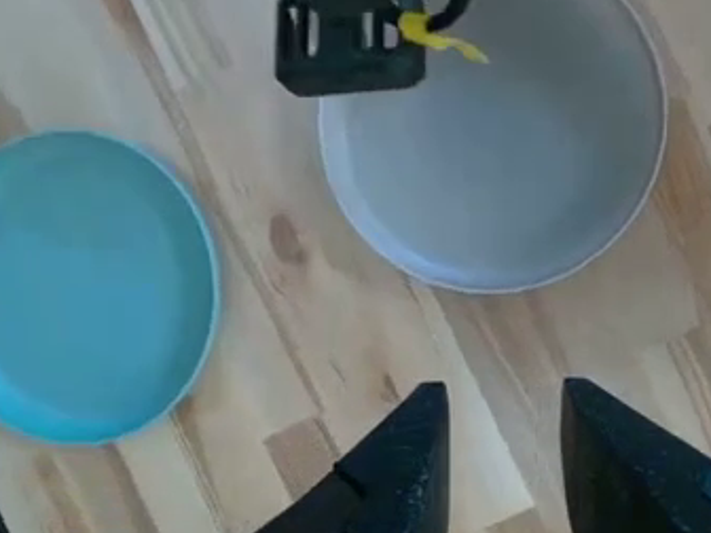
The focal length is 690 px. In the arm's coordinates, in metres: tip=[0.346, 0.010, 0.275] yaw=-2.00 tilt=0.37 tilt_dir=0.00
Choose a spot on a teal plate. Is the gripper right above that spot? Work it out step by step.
Teal plate: at (75, 259)
Where the gripper would land: (543, 314)
Error right in the image ≈ -0.283 m
Error up in the image ≈ 0.033 m
Image right, in the arm's axes = (cos(yaw), sin(yaw)) = (cos(-2.00), sin(-2.00)) = (-0.416, -0.909)
Image up, in the arm's axes = (-sin(yaw), cos(yaw)) = (0.909, -0.416)
Move = error right × image right + error up × image up = -0.283 × (-0.416, -0.909) + 0.033 × (0.909, -0.416) = (0.148, 0.244) m
New position = tip + move = (0.346, 0.010) + (0.148, 0.244) = (0.494, 0.254) m
Distance to move = √(0.148² + 0.244²) = 0.285 m
Lined up (within 0.02 m)? 0.285 ≥ 0.02, so no
